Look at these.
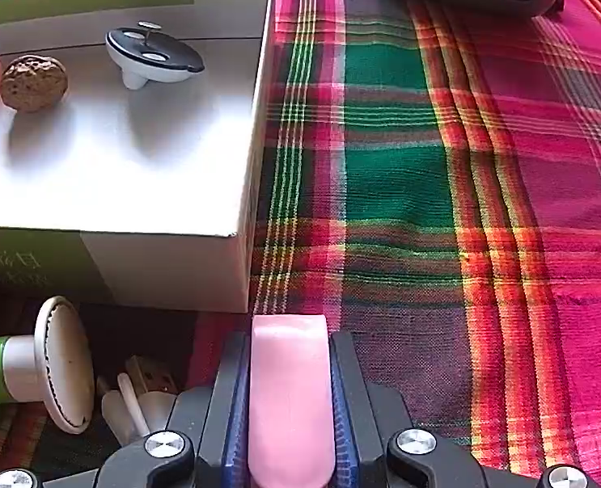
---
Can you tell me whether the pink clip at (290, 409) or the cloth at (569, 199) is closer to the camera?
the pink clip

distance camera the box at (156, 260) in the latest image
0.116 m

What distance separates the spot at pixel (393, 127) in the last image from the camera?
0.186 m

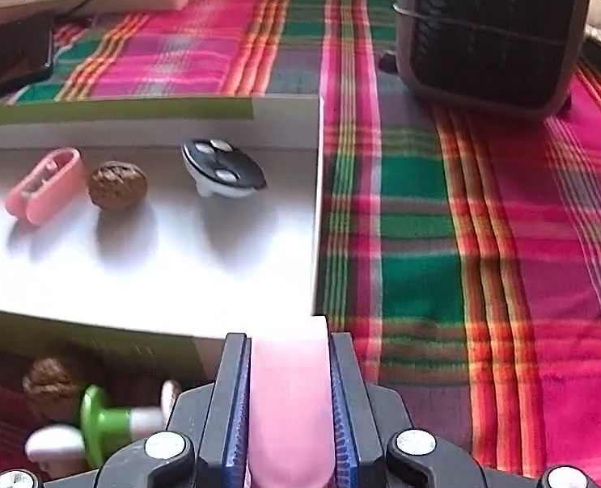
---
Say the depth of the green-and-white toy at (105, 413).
0.146 m

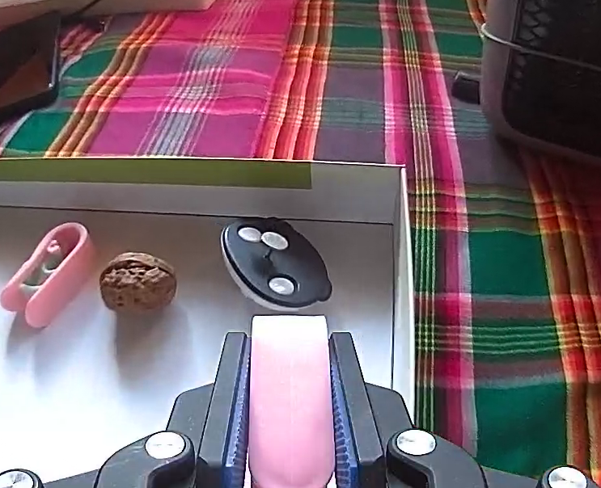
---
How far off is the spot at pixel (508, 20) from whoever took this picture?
0.198 m

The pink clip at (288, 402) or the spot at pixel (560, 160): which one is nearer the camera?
the pink clip at (288, 402)

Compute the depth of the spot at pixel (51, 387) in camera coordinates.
0.175 m

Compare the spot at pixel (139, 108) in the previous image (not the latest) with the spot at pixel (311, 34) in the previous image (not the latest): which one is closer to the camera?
the spot at pixel (139, 108) in the previous image (not the latest)

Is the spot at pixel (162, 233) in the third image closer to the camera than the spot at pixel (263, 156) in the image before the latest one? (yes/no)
yes

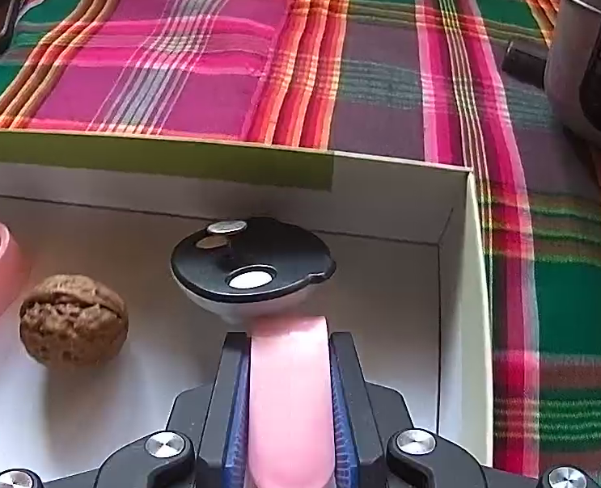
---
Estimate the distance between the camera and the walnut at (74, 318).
0.114 m

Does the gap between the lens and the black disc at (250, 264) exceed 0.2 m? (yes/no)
no

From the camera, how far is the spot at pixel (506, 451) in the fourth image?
0.119 m

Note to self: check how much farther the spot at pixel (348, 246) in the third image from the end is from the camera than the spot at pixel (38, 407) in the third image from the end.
0.081 m

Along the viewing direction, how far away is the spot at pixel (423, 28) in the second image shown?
0.274 m

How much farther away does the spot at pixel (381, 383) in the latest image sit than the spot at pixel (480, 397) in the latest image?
0.033 m

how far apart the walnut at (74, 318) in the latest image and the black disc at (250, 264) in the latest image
0.047 m

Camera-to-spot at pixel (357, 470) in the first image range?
0.076 m

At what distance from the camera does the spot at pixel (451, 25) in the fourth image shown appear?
0.236 m

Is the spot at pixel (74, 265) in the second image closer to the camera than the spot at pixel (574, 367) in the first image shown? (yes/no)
no

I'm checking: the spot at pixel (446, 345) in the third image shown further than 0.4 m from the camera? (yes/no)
no

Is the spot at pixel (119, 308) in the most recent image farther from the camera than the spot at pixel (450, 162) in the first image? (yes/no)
no

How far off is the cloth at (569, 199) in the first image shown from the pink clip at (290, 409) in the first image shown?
0.130 m

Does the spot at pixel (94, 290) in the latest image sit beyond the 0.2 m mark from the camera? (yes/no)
no

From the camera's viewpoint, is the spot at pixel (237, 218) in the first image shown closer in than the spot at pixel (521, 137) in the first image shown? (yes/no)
yes

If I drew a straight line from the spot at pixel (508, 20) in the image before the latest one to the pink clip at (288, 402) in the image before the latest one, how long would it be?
0.194 m

